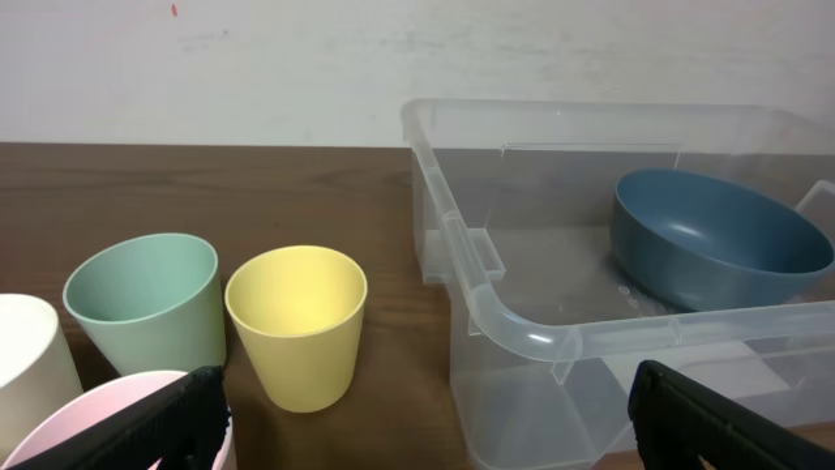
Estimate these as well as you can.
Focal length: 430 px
Query: If we want the grey-green cup @ (144, 302) and the yellow cup @ (296, 289) less likely to touch, which way should the grey-green cup @ (144, 302) be nudged sideways in the picture, left or right?
Result: Left.
Query: Swiping the yellow cup @ (296, 289) away from the gripper: right or left, from the camera's view?
Result: Left.
Query: If the grey-green cup @ (144, 302) slid straight away from the gripper, which way would it move across this image, left or right?
Result: Left.
